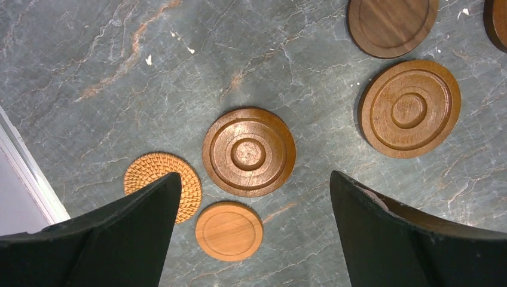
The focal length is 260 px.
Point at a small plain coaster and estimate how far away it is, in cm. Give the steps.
Pixel: (229, 231)
Edges: (195, 231), (263, 231)
Span in the image = 263 - 195 = 68 px
True span ≈ 9.0 cm
Depth = focal length * true span / span in the image = 260 * 9.0 / 68 = 34.4 cm
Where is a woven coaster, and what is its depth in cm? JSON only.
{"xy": [190, 189], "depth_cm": 32.1}
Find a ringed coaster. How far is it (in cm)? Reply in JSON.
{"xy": [249, 152], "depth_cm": 30.6}
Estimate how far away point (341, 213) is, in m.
0.128
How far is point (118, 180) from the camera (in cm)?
32.3
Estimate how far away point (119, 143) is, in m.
0.307
